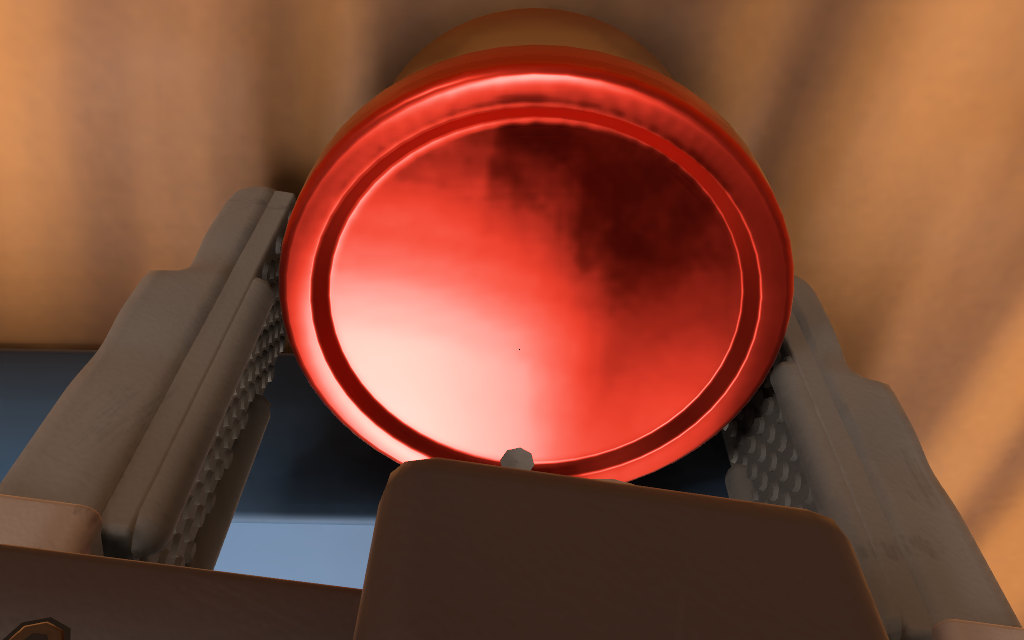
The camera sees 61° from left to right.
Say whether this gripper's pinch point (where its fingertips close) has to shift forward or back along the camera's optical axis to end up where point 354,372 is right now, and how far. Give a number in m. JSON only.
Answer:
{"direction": "back", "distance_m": 0.024}

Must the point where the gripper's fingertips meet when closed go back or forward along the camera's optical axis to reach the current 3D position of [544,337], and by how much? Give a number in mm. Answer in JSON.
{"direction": "back", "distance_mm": 29}

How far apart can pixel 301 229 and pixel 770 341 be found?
0.069 meters

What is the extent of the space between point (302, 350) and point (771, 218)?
0.229 ft

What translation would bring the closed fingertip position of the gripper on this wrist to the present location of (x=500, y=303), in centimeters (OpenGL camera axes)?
(-0.3, -0.2, 3.2)

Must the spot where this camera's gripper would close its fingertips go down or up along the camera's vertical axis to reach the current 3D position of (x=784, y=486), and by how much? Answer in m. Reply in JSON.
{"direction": "down", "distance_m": 0.029}

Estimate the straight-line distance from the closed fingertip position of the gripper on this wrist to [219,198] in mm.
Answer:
64

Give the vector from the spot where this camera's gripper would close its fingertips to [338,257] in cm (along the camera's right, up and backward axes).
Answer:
(-2.6, 0.5, 3.6)

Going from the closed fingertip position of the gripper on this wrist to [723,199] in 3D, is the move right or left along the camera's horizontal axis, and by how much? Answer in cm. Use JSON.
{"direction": "right", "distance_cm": 2.7}

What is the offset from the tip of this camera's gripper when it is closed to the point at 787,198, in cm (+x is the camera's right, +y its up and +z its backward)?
(5.3, 2.0, -1.2)

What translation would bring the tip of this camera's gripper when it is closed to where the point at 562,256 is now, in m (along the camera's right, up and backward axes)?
(0.006, 0.005, 0.037)

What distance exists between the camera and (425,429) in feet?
0.461

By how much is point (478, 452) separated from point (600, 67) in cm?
6.7

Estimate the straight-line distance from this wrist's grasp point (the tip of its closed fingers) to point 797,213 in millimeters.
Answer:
60

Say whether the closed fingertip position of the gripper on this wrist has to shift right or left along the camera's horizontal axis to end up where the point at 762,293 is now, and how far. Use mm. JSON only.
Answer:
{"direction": "right", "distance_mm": 34}

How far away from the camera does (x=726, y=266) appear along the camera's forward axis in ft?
0.401

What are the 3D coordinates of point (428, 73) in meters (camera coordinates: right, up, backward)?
(-0.011, 0.032, -0.111)

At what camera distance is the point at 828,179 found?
0.549 feet

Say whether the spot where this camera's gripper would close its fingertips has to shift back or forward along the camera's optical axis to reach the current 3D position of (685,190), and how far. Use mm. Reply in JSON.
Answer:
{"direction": "back", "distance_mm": 43}

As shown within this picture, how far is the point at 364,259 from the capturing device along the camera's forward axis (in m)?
0.122
